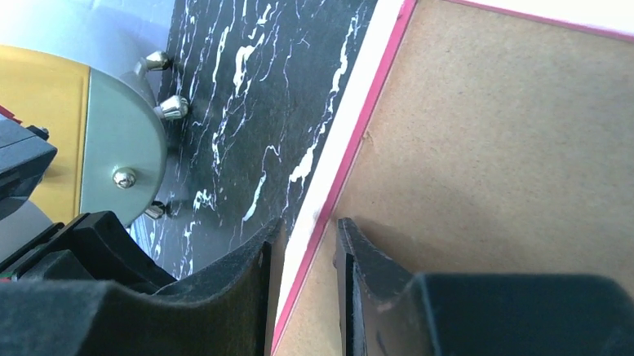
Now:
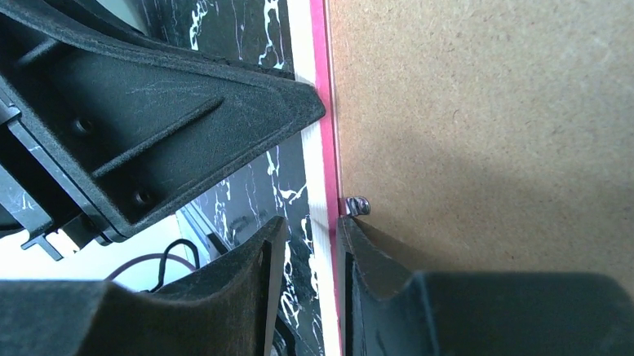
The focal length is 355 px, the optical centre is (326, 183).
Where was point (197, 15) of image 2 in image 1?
[207, 197]
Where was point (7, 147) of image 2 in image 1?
out of view
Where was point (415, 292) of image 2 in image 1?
on the gripper
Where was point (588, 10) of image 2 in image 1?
out of view
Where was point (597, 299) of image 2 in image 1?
on the gripper
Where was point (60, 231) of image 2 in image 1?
out of view
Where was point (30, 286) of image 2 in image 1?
on the gripper
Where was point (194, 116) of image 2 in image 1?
out of view
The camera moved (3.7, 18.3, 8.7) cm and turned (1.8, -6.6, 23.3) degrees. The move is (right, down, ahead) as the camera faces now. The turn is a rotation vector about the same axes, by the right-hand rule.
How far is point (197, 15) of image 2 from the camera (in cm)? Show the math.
In image 1: (207, 197)
Lens distortion: small
Without the rotation = (207, 197) rotated by (-1.8, 6.6, -23.3) degrees = (266, 244)
Parallax in y = 244 - 15 = 229 px
Pixels from centre = 244 - 183 = 61 px
Depth = (focal length * move down - pixels from centre * move ahead) / parallax = (355 * 18.3 - 61 * 8.7) / 229 = (6496.5 - 530.7) / 229 = 5965.8 / 229 = 26.1 cm
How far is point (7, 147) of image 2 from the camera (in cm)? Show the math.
In image 1: out of view, so can't triangulate
Depth ~ 11.1 cm
